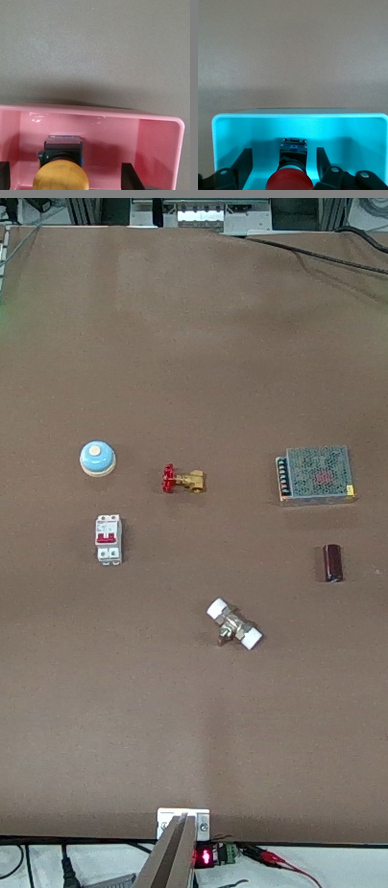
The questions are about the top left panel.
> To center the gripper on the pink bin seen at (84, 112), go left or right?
Easy: right.
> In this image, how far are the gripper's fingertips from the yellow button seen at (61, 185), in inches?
1.3 in in a straight line.
